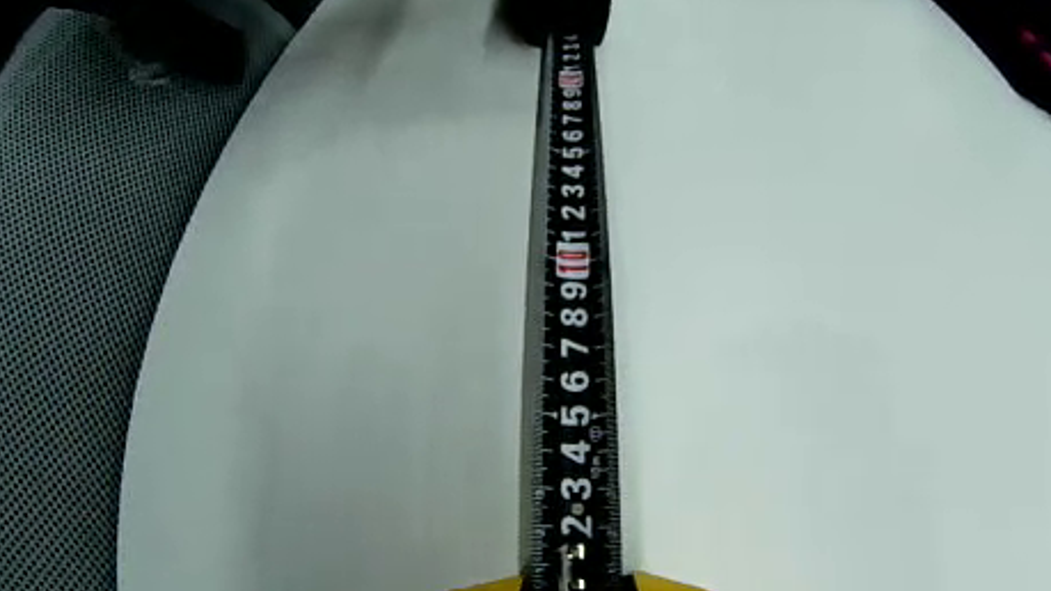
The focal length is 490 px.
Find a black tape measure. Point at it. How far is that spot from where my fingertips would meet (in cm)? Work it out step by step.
Where the fingertips would meet: at (592, 559), depth: about 12.5 cm
Black tape measure: at (575, 555), depth: about 11.0 cm
Forward = object depth - fingertip depth = 11.0 - 12.5 = -1.5 cm
Right of the fingertips: about -0.5 cm
Down from the fingertips: about -0.9 cm
Distance = sqrt(forward^2 + right^2 + down^2) = sqrt((-1.5)^2 + (-0.5)^2 + (-0.9)^2) = 1.8 cm
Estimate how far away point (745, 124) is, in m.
0.193
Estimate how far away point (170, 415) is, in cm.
14.5
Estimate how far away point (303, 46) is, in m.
0.243
